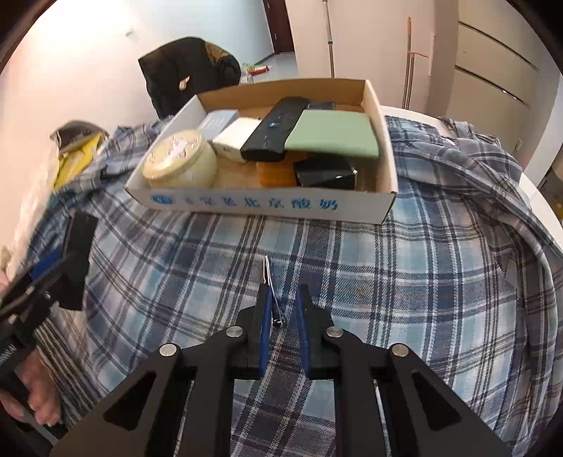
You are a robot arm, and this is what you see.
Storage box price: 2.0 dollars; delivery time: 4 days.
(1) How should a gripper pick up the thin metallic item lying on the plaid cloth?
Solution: Close the fingers gently across its narrow middle and lift straight up so the cloth isn't pinched.
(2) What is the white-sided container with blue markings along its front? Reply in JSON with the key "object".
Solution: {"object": "open box"}
(3) Compared to the open cardboard box near (x=264, y=204), how much farther from the lens is point (x=125, y=159)?
Solution: 10.7 cm.
(4) what's the gap in depth from point (x=335, y=152) to point (x=121, y=172)
Solution: 11.1 cm.
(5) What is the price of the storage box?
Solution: The storage box costs 2.0 dollars.
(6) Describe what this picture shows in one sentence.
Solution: A black gripper reaches over a surface covered with dark plaid cloth, where a slim metallic item lies in front of an open box holding several small objects.
(7) the depth at point (x=368, y=243)?
Solution: 14.7 cm.
(8) How far into the scene is point (x=368, y=81), counting from the camera?
Solution: 18.9 cm.
